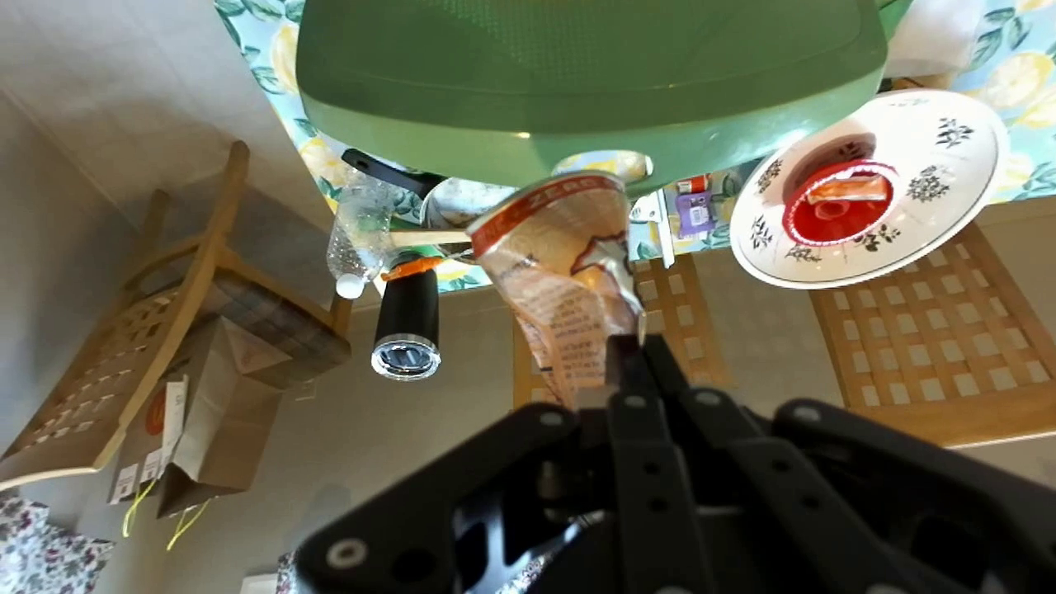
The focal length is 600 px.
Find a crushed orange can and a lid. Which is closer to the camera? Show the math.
Crushed orange can: at (569, 280), depth ≈ 16.7 cm
Lid: at (586, 91), depth ≈ 23.7 cm
Depths: 16.7 < 23.7
Closer: crushed orange can
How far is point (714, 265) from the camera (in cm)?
193.7
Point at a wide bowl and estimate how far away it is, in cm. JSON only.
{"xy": [962, 153], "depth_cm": 76.9}
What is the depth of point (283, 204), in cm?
184.7
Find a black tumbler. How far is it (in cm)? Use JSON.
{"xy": [407, 313], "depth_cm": 84.5}
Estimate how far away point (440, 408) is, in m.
1.84
